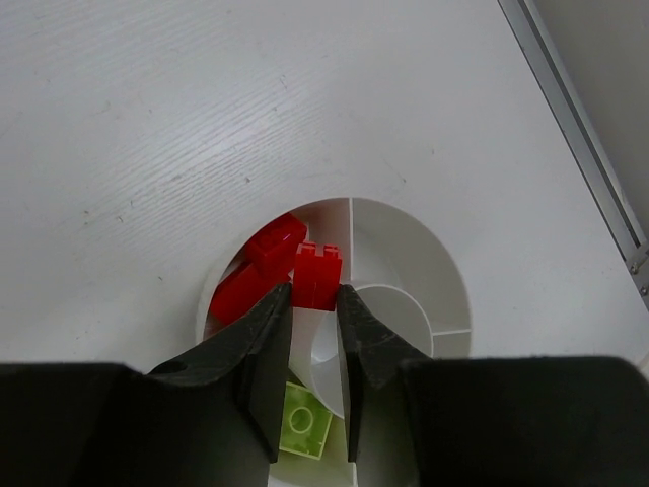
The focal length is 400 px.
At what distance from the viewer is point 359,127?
305mm

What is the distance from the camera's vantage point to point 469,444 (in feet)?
0.10

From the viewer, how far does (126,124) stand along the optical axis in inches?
9.81

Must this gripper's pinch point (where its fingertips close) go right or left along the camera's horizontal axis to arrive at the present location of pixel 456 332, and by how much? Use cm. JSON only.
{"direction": "right", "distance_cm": 7.8}

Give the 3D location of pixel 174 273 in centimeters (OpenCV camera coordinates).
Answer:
(-9.9, 1.6, 25.8)

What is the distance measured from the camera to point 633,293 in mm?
412

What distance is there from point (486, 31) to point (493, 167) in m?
0.12

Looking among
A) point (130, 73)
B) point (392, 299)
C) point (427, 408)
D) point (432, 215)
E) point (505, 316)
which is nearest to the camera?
point (427, 408)

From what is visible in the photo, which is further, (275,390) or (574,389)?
(275,390)

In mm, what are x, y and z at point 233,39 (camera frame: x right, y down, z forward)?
(-65, -146, 273)

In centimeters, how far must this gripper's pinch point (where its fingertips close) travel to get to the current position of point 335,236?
6.3

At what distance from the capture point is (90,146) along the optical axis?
9.53 inches

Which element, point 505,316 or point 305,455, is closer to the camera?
point 305,455

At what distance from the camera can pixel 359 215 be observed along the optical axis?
0.671 feet

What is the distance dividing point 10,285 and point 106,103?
4.81 inches

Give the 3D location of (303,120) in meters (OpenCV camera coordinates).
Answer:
(-0.017, -0.094, 0.290)

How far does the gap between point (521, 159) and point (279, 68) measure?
231 mm

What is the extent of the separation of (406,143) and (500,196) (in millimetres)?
103

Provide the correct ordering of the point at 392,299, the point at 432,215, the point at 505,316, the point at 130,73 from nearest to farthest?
the point at 392,299 < the point at 130,73 < the point at 432,215 < the point at 505,316

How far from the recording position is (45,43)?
9.24 inches

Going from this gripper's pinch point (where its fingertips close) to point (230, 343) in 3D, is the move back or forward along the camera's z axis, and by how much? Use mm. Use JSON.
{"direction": "back", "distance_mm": 60}

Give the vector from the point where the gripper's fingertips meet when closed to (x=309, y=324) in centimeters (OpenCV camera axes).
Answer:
(-0.2, 1.6, 2.2)

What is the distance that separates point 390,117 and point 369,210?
0.14m

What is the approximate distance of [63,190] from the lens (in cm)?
23.7

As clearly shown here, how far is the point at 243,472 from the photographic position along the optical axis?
7.8 centimetres

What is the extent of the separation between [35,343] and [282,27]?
0.860ft

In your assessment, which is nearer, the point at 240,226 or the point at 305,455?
the point at 305,455
